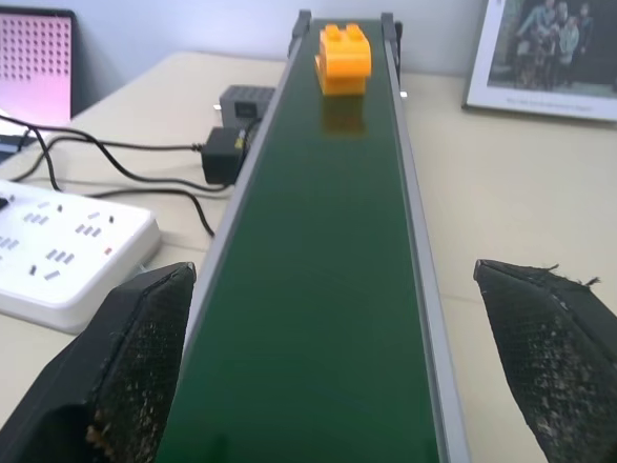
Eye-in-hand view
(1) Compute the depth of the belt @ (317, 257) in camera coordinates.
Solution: The camera is 0.190 m from the belt @ (317, 257).
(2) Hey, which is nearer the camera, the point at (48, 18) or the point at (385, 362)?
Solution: Going with the point at (385, 362).
